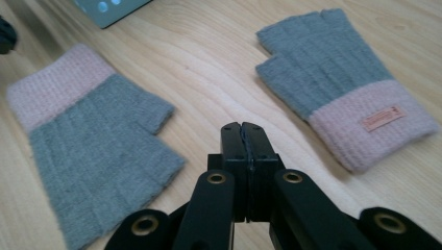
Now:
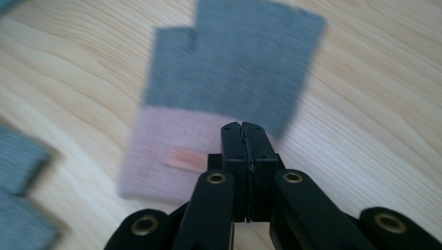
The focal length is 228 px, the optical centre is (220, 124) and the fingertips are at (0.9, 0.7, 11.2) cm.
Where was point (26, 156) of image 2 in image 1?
[160, 108]
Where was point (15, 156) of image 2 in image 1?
[151, 107]
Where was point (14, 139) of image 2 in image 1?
[148, 96]
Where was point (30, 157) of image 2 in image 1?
[163, 109]
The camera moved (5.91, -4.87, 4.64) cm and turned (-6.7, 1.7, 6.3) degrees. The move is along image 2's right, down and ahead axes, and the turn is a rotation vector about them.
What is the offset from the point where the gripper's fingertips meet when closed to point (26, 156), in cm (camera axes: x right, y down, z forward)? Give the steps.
Same point in image 1: (160, 108)
Lens distortion: small
Without the rotation = (160, 108) rotated by (6.7, -1.7, -6.3) degrees = (149, 88)
Disparity in x = 149 − 26 = 123 px
Pixels from centre = 149 − 220 = -71 px
Depth = (focal length × move right − pixels from centre × move ahead) / disparity = (228 × 5.91 − (-71) × 4.64) / 123 = (1347.48 − (-329.44)) / 123 = 1676.92 / 123 = 13.6 cm
Right of the camera = (x − centre x) × depth / focal length = (26 − 220) × 13.6 / 228 = -11.6 cm
Down from the camera = (y − centre y) × depth / focal length = (156 − 124) × 13.6 / 228 = 1.9 cm
Offset = (right, down, depth) − fingertips = (-11.6, 1.9, 13.6) − (0.9, 0.7, 11.2) = (-12.5, 1.2, 2.4) cm
Would closing now pinch that exact spot? no
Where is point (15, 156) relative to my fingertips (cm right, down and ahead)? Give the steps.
Same point in image 1: (151, 107)
Lens distortion: small
Without the rotation = (151, 107) rotated by (6.7, -1.7, -6.3) degrees = (140, 88)
Disparity in x = 140 − 15 = 125 px
Pixels from centre = 140 − 220 = -80 px
Depth = (focal length × move right − pixels from centre × move ahead) / disparity = (228 × 5.91 − (-80) × 4.64) / 125 = (1347.48 − (-371.2)) / 125 = 1718.68 / 125 = 13.7 cm
Right of the camera ≈ -12.5 cm
Down from the camera ≈ 2.0 cm
Offset = (right, down, depth) − fingertips = (-12.5, 2.0, 13.7) − (0.9, 0.7, 11.2) = (-13.4, 1.3, 2.5) cm
Would closing now pinch that exact spot? no
